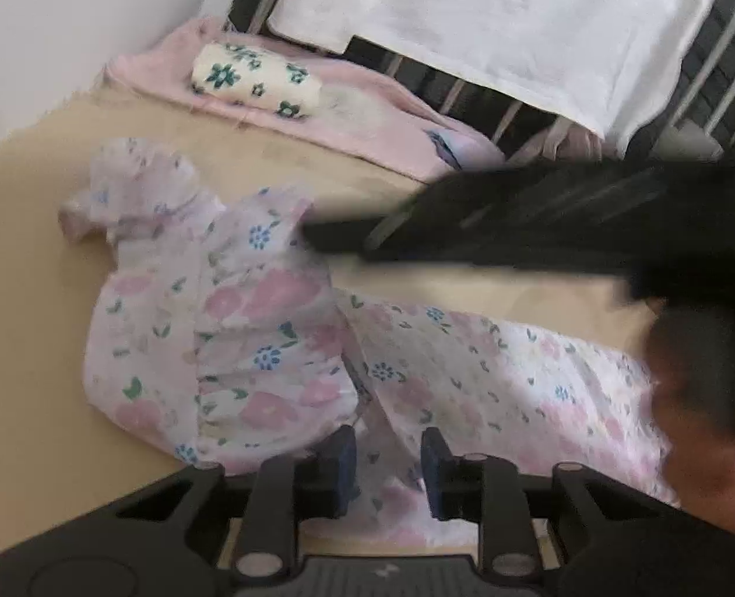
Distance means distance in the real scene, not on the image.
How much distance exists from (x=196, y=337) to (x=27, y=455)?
7.9cm

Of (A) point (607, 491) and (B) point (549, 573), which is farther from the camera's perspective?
(A) point (607, 491)

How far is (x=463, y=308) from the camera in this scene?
311mm

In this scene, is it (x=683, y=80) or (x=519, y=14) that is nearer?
(x=519, y=14)

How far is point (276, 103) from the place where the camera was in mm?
432

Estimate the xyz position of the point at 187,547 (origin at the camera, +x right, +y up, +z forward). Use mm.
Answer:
(-30, -40, 57)

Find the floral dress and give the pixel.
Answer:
(226, 322)

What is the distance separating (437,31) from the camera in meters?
0.636

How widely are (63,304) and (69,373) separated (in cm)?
4.0

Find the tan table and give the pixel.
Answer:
[10,322]

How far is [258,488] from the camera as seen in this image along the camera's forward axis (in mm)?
82

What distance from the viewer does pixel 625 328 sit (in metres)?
0.474

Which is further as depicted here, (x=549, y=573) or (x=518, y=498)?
(x=518, y=498)

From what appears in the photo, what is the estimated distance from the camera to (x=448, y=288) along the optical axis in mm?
324

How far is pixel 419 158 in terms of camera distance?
0.559m

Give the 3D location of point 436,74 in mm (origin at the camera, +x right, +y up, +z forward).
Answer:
(128, 435, 751)

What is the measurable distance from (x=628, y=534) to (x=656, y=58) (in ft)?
3.267

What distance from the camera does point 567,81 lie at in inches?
26.30
